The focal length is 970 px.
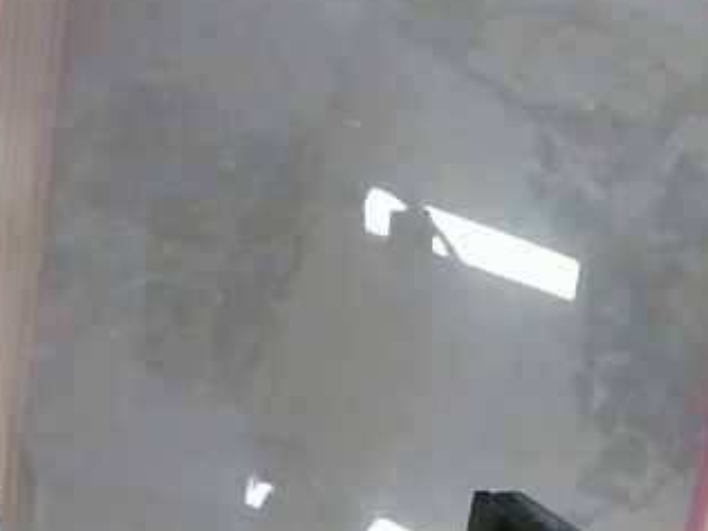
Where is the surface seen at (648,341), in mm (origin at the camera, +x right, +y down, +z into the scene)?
(116, 31, 391)

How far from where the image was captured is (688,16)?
14.88 inches

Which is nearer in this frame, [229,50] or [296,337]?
[229,50]

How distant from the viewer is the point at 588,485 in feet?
1.264

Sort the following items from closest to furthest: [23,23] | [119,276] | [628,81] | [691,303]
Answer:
1. [23,23]
2. [119,276]
3. [628,81]
4. [691,303]

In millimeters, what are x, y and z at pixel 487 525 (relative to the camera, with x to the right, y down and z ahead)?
(20, 39, 144)

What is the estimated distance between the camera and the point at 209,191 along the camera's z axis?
0.946ft

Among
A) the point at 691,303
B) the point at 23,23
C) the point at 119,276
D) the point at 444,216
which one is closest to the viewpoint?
the point at 23,23

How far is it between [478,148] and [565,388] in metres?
0.101

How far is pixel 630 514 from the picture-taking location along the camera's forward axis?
40.0cm

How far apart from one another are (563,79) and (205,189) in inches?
5.54

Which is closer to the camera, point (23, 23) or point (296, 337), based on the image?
point (23, 23)

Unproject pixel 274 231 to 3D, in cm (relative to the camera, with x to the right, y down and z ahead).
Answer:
(-2.5, -1.0, 30.0)

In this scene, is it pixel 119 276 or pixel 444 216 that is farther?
pixel 444 216

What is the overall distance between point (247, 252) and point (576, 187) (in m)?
0.132

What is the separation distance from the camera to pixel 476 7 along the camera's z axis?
0.329 metres

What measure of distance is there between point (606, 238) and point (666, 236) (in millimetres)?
31

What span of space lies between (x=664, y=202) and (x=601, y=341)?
59 mm

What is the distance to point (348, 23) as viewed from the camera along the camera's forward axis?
0.306 metres

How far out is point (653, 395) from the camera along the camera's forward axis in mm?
396

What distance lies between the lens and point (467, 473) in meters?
0.353

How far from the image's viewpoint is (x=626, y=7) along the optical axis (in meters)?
0.362

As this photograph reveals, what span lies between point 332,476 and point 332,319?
5.4cm
